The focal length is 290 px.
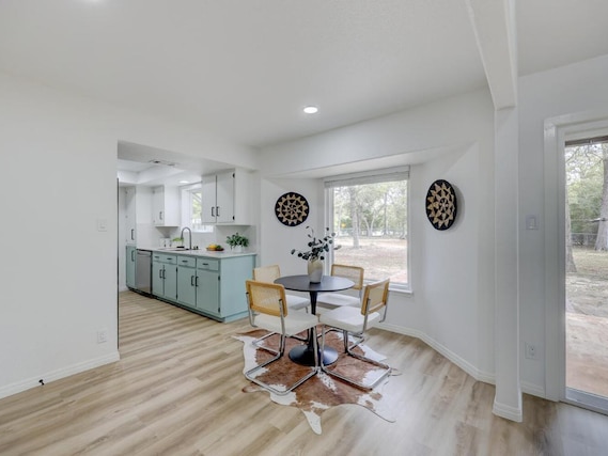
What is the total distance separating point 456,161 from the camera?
2.94m

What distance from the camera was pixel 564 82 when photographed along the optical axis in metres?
2.23

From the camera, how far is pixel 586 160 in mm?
2290

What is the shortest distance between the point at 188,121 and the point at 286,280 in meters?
2.16

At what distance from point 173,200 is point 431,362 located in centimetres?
535

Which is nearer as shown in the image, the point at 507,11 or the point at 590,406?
the point at 507,11

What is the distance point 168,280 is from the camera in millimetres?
4857

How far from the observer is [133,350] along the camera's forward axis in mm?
3054

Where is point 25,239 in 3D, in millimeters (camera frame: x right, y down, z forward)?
(-2311, 96, 2347)

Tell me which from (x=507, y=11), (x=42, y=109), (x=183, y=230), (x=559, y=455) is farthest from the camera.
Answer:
(x=183, y=230)

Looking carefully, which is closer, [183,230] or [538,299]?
[538,299]

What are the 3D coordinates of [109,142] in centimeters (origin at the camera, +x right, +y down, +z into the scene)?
(-194, -85, 286)

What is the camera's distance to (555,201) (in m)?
2.27

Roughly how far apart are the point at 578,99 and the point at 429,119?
1063 mm

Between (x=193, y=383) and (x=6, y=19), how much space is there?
110 inches

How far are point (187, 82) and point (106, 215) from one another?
150 centimetres

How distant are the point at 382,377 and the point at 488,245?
1.46m

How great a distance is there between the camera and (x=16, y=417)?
6.49 ft

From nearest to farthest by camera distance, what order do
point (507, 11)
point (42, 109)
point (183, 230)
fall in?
point (507, 11)
point (42, 109)
point (183, 230)

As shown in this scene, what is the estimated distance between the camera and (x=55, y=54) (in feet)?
6.73

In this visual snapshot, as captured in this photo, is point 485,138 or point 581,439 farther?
point 485,138

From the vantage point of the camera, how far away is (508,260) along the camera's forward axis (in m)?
2.11

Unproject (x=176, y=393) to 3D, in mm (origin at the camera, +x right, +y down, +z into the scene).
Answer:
(-1009, 1309, 2283)
